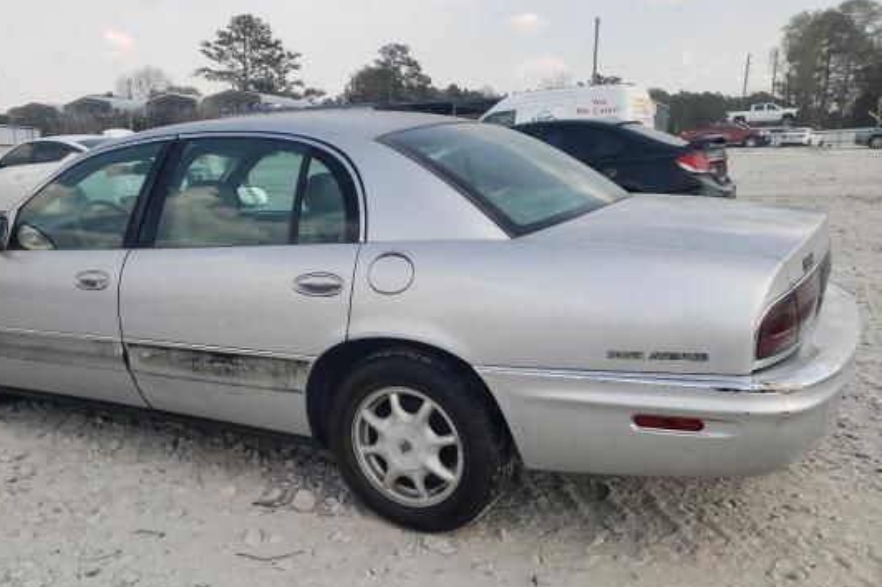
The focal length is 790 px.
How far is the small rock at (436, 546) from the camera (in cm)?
282.4
